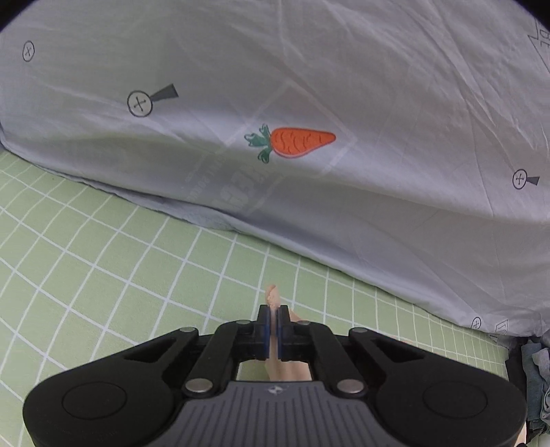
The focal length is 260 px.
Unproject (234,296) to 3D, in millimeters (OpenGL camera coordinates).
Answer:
(-36, -43, -234)

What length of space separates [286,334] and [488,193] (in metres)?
0.273

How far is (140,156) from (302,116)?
0.158m

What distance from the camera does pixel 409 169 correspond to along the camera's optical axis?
20.9cm

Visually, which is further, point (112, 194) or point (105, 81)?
point (112, 194)

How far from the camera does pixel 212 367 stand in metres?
0.068

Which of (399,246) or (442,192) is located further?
(399,246)

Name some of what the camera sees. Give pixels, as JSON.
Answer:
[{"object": "peach garment", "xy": [272, 299]}]

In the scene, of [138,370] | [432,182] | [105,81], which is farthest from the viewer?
[432,182]

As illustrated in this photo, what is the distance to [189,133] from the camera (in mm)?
193

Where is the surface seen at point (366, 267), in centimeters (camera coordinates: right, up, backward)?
(11.7, -2.1, -31.0)

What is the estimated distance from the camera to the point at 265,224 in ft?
0.912

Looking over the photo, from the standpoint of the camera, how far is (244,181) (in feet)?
0.797

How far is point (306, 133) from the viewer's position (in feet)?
0.651

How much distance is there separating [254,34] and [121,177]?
19.5 cm

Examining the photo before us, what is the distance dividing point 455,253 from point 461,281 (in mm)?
72

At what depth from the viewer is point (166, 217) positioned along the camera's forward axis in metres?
0.254

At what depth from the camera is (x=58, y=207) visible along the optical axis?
200mm
